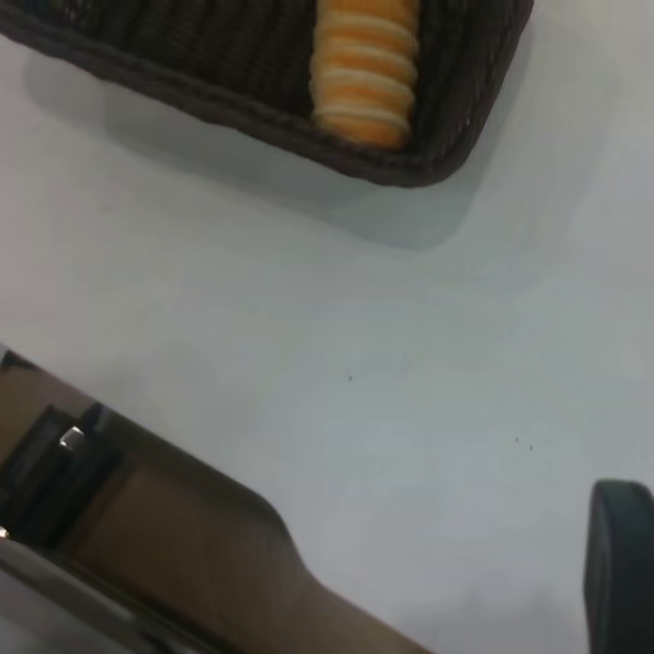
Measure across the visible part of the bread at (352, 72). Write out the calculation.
Physical size ≈ 6.2 cm
Endpoints: (311, 71), (415, 75)
Apparent size = √((415 − 311)² + (75 − 71)²) = 104 px
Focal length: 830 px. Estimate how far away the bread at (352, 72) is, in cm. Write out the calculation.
Depth = focal length × physical size / apparent size = 830 × 6.2 / 104 = 49.5 cm
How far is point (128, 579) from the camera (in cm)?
125.7
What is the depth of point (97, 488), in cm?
128.5
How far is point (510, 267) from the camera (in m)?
0.52
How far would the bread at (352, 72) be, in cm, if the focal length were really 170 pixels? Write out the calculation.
Depth = focal length × physical size / apparent size = 170 × 6.2 / 104 = 10.1 cm
